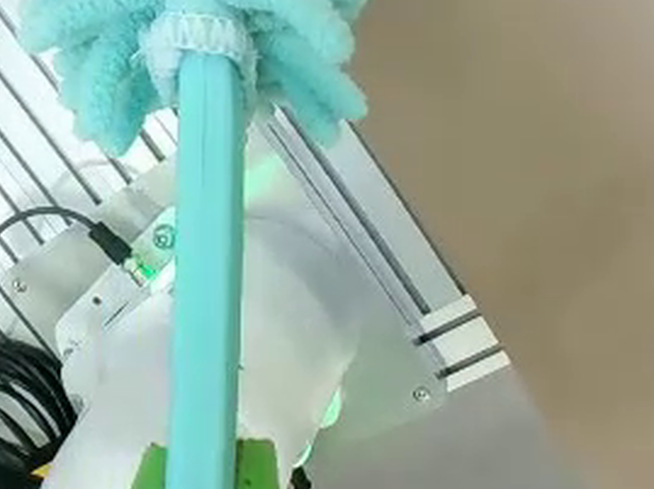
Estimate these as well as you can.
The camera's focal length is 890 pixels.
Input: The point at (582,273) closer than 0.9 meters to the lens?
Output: Yes
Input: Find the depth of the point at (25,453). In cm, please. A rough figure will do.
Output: 70 centimeters
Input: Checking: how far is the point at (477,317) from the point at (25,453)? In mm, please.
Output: 400 millimeters
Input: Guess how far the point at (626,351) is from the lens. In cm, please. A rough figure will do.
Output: 41 centimeters
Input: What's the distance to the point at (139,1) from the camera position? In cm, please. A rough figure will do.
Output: 13 centimeters
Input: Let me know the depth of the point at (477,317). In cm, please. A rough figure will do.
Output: 55 centimeters
